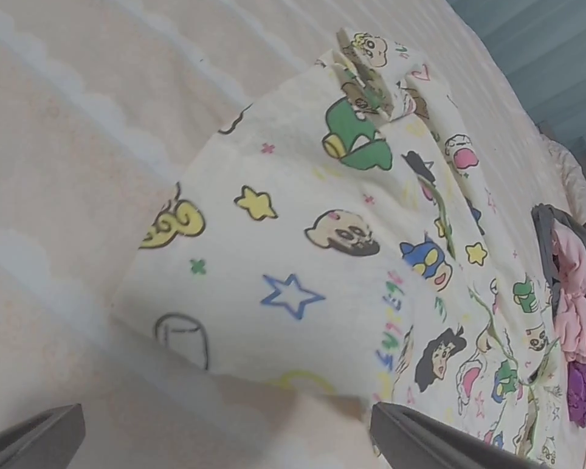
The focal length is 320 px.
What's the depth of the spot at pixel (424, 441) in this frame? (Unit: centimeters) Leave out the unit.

6.9

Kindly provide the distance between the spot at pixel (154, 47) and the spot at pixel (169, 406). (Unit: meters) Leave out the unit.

0.189

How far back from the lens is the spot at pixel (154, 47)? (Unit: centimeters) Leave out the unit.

15.8

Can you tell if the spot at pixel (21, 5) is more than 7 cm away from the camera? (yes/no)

yes

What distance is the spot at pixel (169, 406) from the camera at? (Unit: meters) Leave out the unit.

0.106

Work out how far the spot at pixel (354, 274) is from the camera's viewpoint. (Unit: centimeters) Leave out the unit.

15.6

